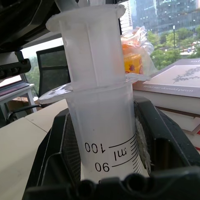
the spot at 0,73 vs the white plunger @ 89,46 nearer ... The white plunger @ 89,46.
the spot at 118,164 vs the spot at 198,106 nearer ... The spot at 118,164.
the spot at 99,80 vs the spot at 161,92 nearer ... The spot at 99,80.
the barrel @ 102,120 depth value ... 7.5 cm.
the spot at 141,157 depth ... 8.7 cm.
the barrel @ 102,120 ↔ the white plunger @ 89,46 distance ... 3.3 cm.
